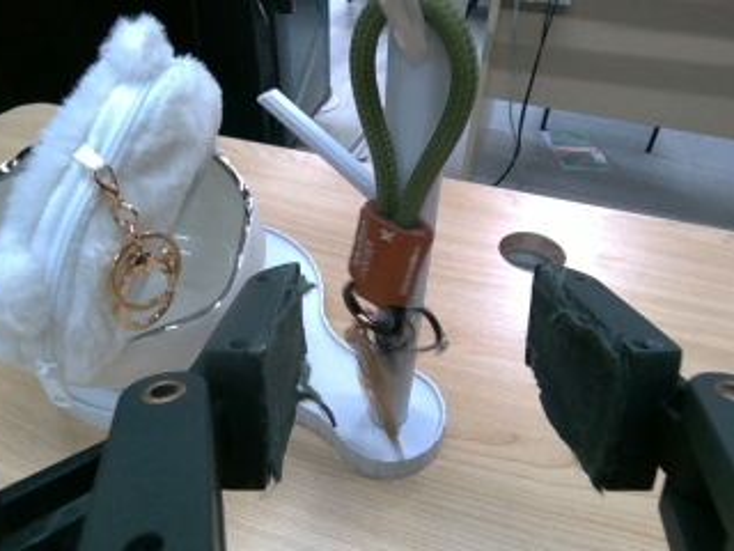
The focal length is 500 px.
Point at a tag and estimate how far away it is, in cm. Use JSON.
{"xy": [391, 249], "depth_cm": 16.7}
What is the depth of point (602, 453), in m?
0.08
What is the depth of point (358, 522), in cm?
22.3
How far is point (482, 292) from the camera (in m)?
0.34
